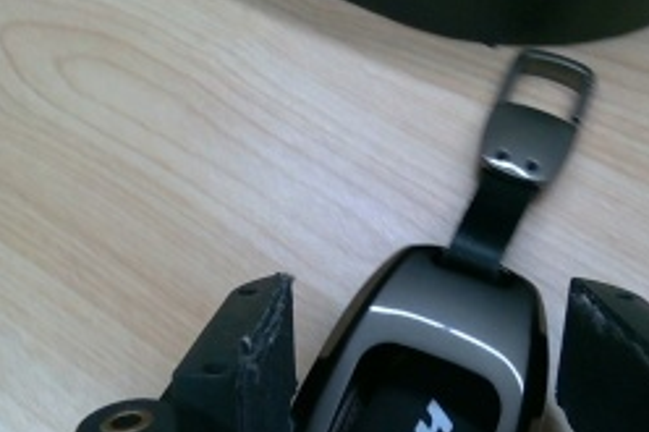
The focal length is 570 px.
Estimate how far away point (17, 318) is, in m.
0.12
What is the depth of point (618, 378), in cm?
7.9
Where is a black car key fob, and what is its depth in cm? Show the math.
Location: (417, 404)
Endpoints: (345, 314), (545, 385)
Apparent size = sqrt((545 - 345)**2 + (385 - 314)**2) = 212 px
Actual size ~ 3.3 cm
Depth = focal length * actual size / apparent size = 570 * 3.3 / 212 = 8.9 cm
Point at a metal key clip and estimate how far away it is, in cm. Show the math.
Location: (527, 137)
Endpoints: (498, 101), (573, 131)
Apparent size = sqrt((573 - 498)**2 + (131 - 101)**2) = 81 px
Actual size ~ 1.9 cm
Depth = focal length * actual size / apparent size = 570 * 1.9 / 81 = 13.4 cm
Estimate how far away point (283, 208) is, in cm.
13.0
